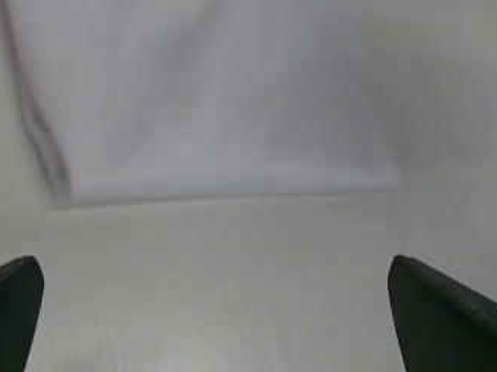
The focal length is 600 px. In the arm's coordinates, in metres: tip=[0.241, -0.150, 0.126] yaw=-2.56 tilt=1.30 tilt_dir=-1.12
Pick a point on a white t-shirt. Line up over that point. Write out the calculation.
White t-shirt: pixel (187, 26)
Going straight down, the gripper lands at: (93, 341)
Error right in the picture ≈ 0.036 m
Error up in the picture ≈ 0.171 m
Picture right, in the arm's axes = (cos(yaw), sin(yaw)) = (cos(-2.56), sin(-2.56)) = (-0.836, -0.549)
Picture up, in the arm's axes = (-sin(yaw), cos(yaw)) = (0.549, -0.836)
Move = error right * picture right + error up * picture up = 0.036 * (-0.836, -0.549) + 0.171 * (0.549, -0.836) = (0.064, -0.163) m
New position = tip + move = (0.241, -0.150) + (0.064, -0.163) = (0.305, -0.313) m
Length of the move = sqrt(0.064^2 + (-0.163)^2) = 0.175 m
Lined up before the move (within 0.02 m)? 0.175 >= 0.02, so no
